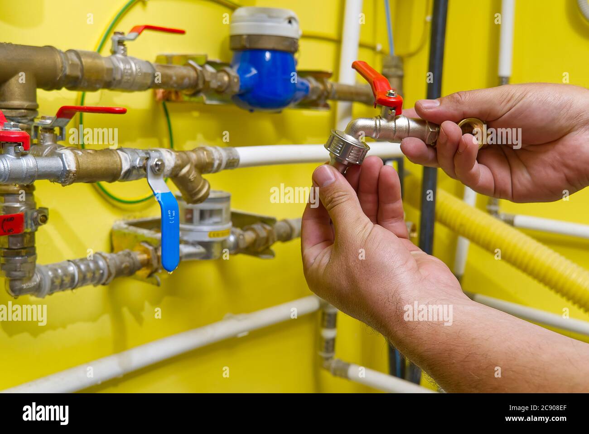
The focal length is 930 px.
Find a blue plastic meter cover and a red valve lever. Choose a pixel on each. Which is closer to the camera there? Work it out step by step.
Blue plastic meter cover: at (267, 79), depth ≈ 119.4 cm
Red valve lever: at (86, 109), depth ≈ 97.3 cm
Comparison: 97.3 < 119.4
Closer: red valve lever
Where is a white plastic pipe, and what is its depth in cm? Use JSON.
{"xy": [304, 153], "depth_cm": 122.5}
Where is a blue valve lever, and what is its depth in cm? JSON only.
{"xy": [166, 215], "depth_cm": 98.3}
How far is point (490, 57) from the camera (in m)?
1.487
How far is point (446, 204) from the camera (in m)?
1.431
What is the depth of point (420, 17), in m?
1.552
